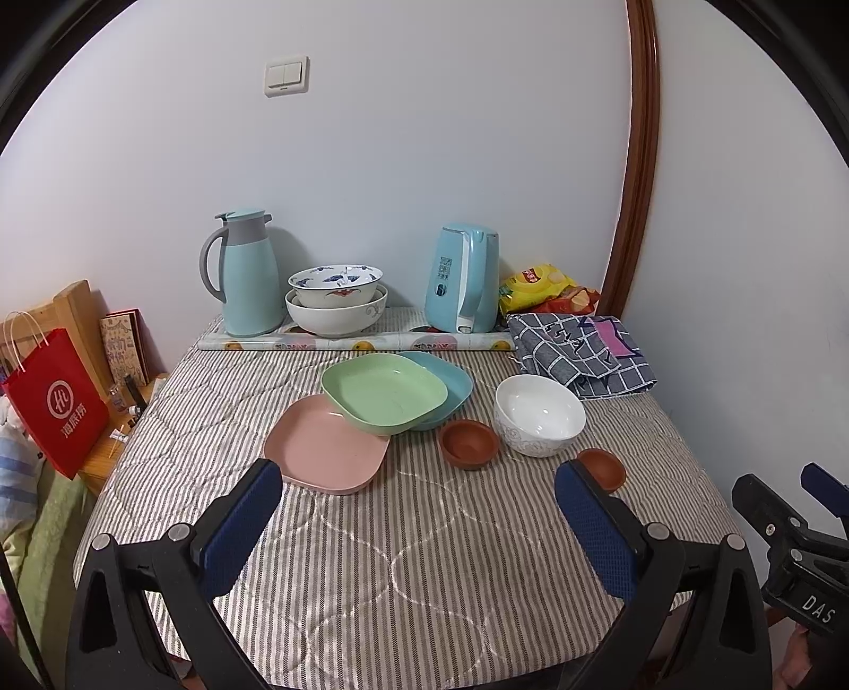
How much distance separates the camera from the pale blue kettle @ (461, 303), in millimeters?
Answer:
It's about 573 mm away.
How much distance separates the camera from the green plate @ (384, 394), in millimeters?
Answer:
It's about 431 mm away.
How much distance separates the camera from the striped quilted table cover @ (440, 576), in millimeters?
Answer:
It's about 262 mm away.
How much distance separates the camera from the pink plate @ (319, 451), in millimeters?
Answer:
It's about 373 mm away.
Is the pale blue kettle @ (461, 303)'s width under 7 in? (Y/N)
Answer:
Y
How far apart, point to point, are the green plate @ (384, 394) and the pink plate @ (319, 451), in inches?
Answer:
The distance is about 5 in.
